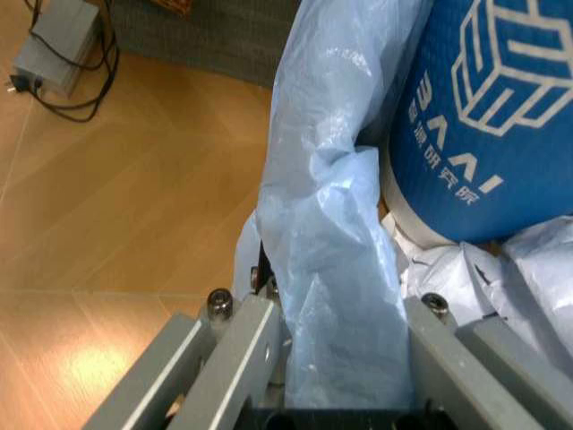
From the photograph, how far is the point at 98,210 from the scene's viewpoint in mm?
801

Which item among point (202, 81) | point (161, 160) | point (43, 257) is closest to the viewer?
point (43, 257)

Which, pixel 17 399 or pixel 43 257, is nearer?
pixel 17 399

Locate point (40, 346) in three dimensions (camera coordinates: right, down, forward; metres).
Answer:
(-0.580, 0.226, 0.679)

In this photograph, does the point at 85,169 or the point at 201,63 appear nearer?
the point at 85,169

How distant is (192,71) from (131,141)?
0.28m

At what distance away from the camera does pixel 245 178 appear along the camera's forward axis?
94.6 cm

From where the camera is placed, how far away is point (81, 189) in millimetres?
803

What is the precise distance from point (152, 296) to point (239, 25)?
668 millimetres

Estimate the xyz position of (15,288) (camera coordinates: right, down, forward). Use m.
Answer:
(-0.659, 0.127, 0.701)

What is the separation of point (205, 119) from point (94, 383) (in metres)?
0.64

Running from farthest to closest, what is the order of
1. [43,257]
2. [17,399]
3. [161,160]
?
1. [161,160]
2. [43,257]
3. [17,399]

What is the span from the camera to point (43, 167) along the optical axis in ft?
2.61

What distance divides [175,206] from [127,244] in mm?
148

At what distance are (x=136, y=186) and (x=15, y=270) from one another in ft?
1.03

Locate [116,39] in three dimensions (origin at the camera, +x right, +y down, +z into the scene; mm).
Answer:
(-551, -433, 934)

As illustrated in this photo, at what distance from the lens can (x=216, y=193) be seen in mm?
904

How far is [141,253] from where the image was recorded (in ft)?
2.61

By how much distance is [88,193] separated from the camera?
806 millimetres

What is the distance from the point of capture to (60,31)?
865 mm

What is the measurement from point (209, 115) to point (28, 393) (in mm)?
719

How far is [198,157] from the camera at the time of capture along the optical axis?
0.92 m

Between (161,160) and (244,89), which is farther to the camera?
(244,89)
